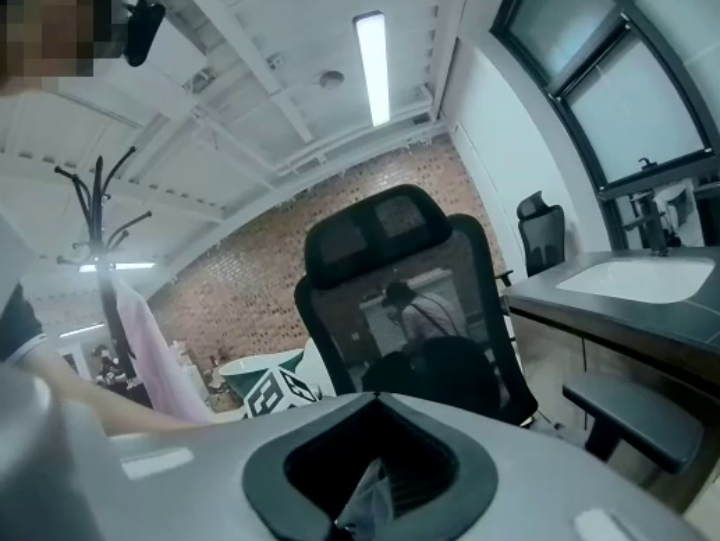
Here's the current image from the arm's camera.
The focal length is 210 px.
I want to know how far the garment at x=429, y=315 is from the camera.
0.487 m

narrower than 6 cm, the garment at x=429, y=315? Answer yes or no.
No

